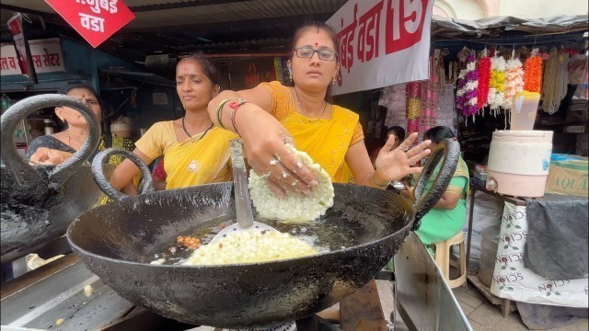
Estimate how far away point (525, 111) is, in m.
0.921
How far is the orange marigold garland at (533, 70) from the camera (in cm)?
261.5
